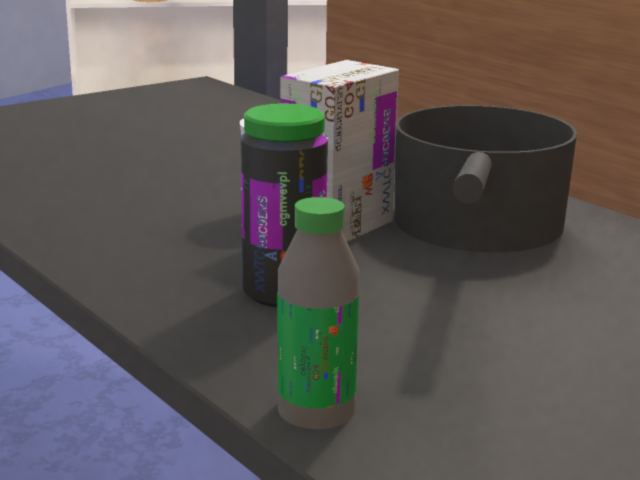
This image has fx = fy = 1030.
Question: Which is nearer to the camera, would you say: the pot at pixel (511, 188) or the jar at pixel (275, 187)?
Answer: The jar

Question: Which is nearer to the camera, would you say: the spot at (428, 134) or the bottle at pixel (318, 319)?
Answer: The bottle at pixel (318, 319)

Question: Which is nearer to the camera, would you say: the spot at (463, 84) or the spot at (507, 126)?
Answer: The spot at (507, 126)

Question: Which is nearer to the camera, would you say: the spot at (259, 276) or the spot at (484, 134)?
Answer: The spot at (259, 276)

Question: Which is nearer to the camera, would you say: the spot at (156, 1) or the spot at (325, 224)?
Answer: The spot at (325, 224)

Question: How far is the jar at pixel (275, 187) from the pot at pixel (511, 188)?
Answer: 24.4 cm

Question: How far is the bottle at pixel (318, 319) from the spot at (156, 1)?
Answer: 215.0 cm

